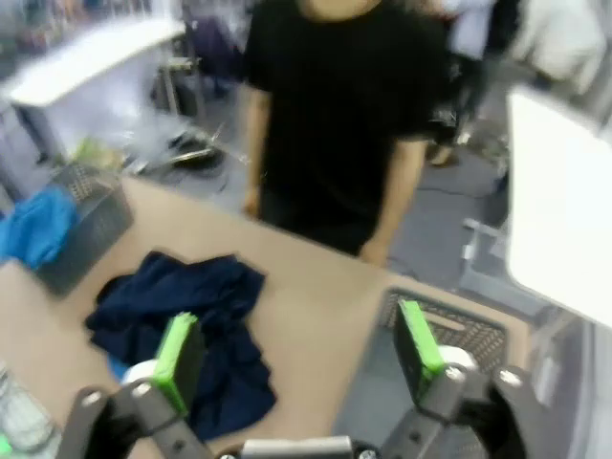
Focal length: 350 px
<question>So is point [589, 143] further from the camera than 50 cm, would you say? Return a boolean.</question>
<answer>true</answer>
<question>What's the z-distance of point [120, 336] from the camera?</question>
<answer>It's 50.4 cm away.</answer>
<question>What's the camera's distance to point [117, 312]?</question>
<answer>Estimated at 51.3 cm.</answer>
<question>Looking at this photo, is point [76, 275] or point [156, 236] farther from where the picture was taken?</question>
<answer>It's point [156, 236].</answer>
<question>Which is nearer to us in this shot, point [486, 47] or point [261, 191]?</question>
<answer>Point [261, 191], it seems.</answer>
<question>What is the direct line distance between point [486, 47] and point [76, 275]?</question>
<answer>Looks like 265.9 cm.</answer>
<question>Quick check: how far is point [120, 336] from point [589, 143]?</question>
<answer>Estimated: 179.3 cm.</answer>
